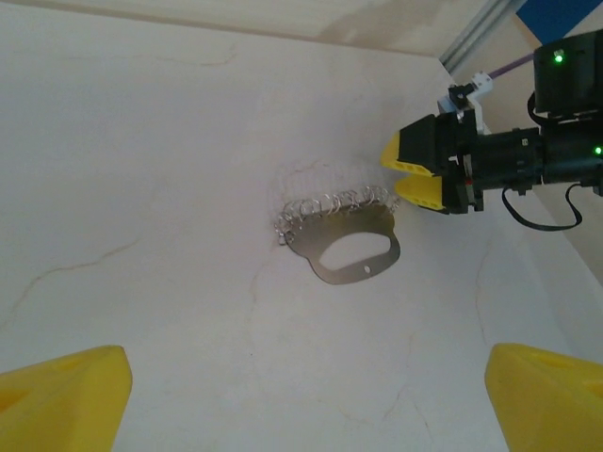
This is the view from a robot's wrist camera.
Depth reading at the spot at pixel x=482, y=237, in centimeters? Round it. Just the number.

50

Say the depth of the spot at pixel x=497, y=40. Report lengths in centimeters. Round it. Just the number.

70

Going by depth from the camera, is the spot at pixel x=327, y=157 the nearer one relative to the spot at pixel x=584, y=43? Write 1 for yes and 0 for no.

0

